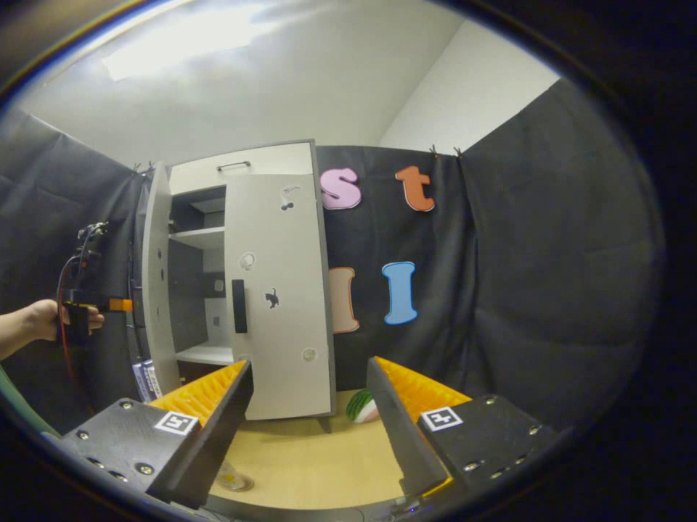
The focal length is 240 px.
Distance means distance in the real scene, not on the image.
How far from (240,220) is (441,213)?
0.945m

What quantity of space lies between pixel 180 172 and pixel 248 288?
53.7cm

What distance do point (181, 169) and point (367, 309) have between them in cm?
98.0

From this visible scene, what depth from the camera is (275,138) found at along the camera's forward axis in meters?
2.288

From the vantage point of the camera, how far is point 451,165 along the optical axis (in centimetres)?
117.1

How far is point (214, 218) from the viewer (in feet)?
2.750

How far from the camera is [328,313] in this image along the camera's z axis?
0.603 metres

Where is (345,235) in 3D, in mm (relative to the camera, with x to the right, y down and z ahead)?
(-9, -124, 1016)

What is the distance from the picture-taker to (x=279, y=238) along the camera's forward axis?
2.018ft

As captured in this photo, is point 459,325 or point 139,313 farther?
point 459,325

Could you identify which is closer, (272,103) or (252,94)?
(252,94)

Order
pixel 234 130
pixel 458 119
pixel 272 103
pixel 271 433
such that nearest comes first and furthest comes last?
pixel 271 433 < pixel 458 119 < pixel 272 103 < pixel 234 130

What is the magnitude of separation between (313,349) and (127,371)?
860 millimetres

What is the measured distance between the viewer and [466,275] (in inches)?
42.52

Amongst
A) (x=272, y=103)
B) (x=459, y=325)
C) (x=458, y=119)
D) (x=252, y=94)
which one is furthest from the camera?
(x=272, y=103)

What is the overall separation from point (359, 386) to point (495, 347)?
70.0 centimetres

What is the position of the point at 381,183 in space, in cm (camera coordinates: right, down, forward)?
(17.3, -42.9, 107.8)

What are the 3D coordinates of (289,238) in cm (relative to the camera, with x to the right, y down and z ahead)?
(-16.0, -7.0, 61.8)

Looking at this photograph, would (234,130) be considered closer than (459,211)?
No

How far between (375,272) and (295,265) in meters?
0.483

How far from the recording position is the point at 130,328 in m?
0.666

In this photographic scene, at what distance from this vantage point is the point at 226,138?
2.006 m

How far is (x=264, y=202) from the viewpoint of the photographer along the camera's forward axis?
625mm
